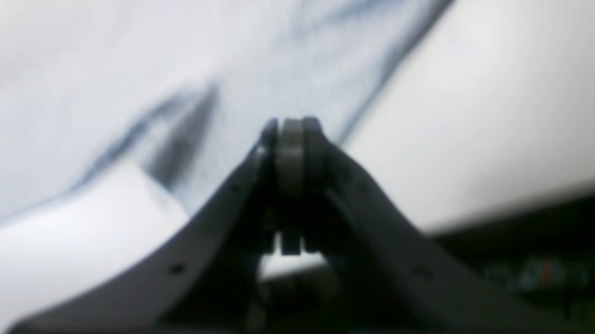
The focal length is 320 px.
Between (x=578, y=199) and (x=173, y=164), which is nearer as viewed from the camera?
(x=578, y=199)

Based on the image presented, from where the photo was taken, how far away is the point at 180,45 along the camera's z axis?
242 millimetres

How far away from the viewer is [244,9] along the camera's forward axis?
0.22 meters

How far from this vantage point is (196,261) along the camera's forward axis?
0.06 m

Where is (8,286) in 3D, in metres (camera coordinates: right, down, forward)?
(-0.256, 0.106, 0.282)

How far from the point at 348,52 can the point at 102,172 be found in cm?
21.0

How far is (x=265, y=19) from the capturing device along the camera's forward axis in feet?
0.70

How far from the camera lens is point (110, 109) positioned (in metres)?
0.26

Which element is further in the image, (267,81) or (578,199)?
(267,81)

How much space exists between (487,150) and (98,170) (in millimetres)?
271

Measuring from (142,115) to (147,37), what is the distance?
2.63 inches

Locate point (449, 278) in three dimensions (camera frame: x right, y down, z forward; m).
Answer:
(0.027, 0.020, 0.057)

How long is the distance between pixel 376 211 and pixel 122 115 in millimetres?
247

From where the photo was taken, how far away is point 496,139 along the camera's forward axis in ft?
0.49

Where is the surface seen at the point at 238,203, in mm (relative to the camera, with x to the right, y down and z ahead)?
(-15, 9, 79)

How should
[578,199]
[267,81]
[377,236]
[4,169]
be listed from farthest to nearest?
[4,169]
[267,81]
[578,199]
[377,236]

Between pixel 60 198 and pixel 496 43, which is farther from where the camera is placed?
pixel 60 198

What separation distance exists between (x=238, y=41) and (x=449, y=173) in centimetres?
16.0

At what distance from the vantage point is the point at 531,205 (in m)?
0.14

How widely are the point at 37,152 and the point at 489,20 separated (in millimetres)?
370

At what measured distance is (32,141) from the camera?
0.30 m

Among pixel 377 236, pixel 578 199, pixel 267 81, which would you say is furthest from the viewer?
pixel 267 81

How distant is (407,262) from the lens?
0.200 feet
